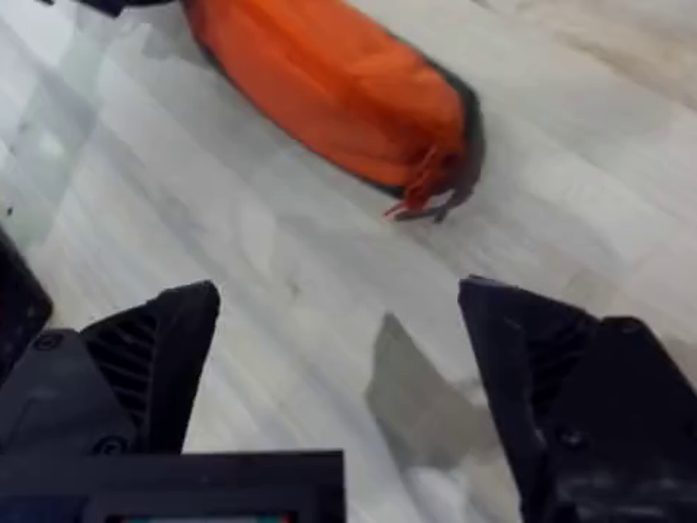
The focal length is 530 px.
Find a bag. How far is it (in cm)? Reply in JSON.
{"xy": [337, 80], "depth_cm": 25.7}
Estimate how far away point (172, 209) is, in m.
0.414
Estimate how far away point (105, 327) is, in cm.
15.4
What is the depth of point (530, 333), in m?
0.148
